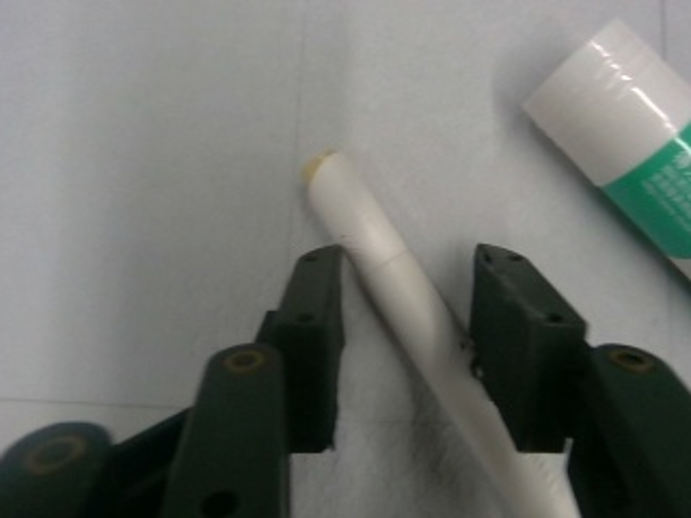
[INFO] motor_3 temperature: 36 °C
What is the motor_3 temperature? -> The motor_3 temperature is 36 °C.
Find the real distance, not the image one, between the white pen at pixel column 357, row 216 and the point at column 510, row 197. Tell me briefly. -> Close to 40 mm.
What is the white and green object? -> A capped tube, possibly a glue stick
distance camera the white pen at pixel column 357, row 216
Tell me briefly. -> Somewhere near 104 mm.
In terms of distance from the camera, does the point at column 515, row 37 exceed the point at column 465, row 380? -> yes
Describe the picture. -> A dark two-fingered gripper is positioned around a slim white stick-like object on a pale surface, with a white and green cylindrical item at the right edge.
